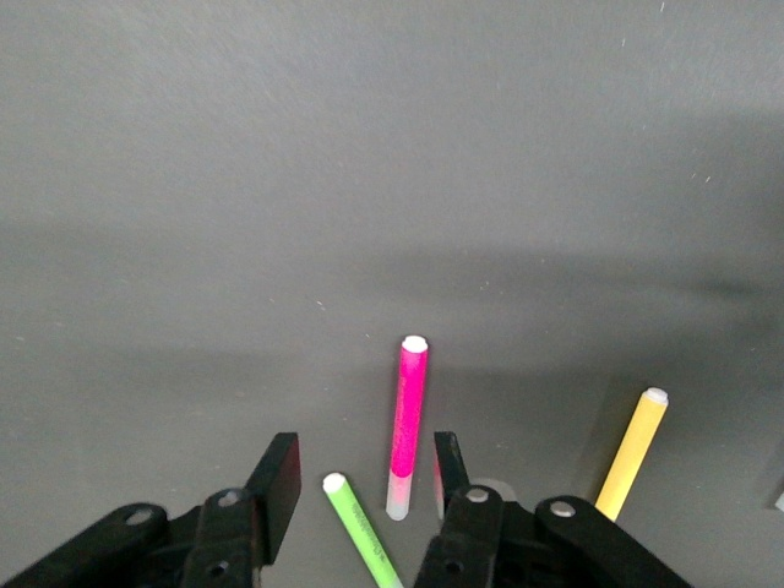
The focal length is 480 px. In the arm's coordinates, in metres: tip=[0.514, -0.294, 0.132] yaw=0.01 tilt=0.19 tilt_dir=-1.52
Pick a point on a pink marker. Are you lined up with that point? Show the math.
Pink marker: at (414, 346)
Spot straight below the gripper: (377, 336)
Gap right in the picture ≈ 0.023 m
Gap up in the picture ≈ -0.004 m
Picture right, in the arm's axes = (cos(yaw), sin(yaw)) = (cos(0.01), sin(0.01)) = (1.000, 0.010)
Picture up, in the arm's axes = (-sin(yaw), cos(yaw)) = (-0.010, 1.000)
Move = gap right × picture right + gap up × picture up = 0.023 × (1.000, 0.010) + (-0.004) × (-0.010, 1.000) = (0.023, -0.004) m
Goal = tip + move = (0.514, -0.294) + (0.023, -0.004) = (0.537, -0.298) m
Length of the move = √(0.023² + (-0.004)²) = 0.023 m
Lined up (within 0.02 m)? 0.023 ≥ 0.02, so no
